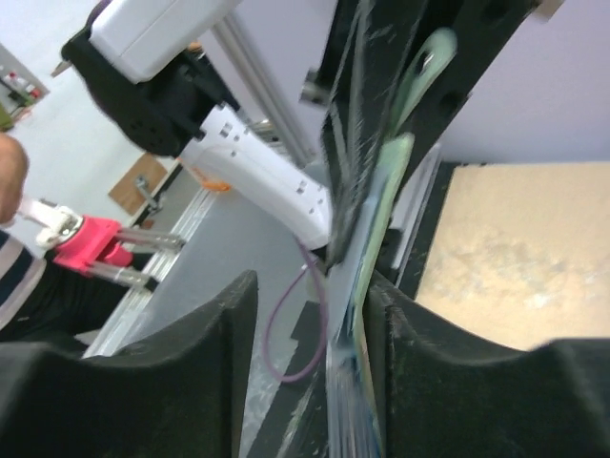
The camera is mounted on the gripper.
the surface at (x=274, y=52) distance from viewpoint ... 0.66 m.
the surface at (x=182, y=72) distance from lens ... 0.36 m.
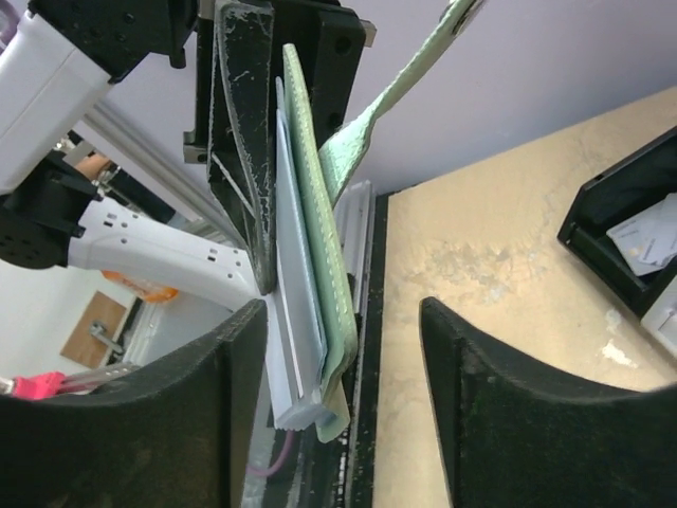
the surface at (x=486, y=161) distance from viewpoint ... 0.62 m.
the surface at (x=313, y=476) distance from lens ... 0.48 m.
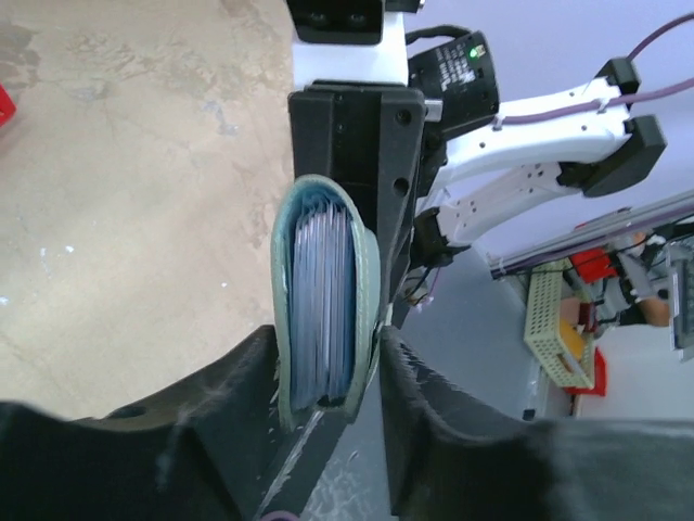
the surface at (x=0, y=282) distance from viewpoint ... 0.37 m.
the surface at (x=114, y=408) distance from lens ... 0.40 m.
